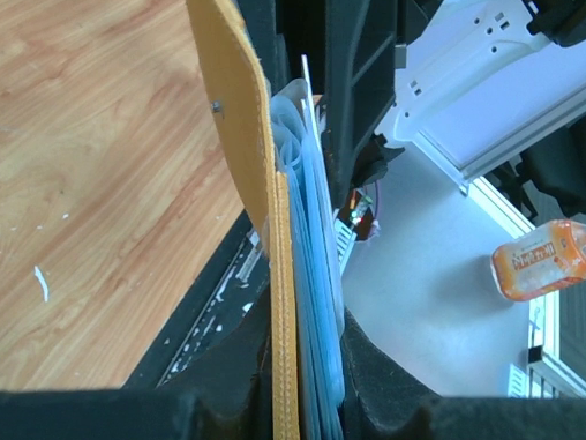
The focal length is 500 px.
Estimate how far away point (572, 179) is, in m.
2.350
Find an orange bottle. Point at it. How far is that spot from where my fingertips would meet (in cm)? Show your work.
Where the fingertips would meet: at (309, 301), depth ≈ 14.9 cm
Orange bottle: at (546, 262), depth ≈ 78.4 cm
Ahead = object depth - fingertip depth = 78.4 - 14.9 = 63.5 cm
Right of the fingertips ≈ 37.0 cm
Down from the fingertips ≈ 1.8 cm
Straight-line distance = sqrt(ahead^2 + right^2 + down^2) = sqrt(63.5^2 + 37.0^2 + 1.8^2) = 73.5 cm
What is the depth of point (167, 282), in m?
0.510
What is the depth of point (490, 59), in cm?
48.7
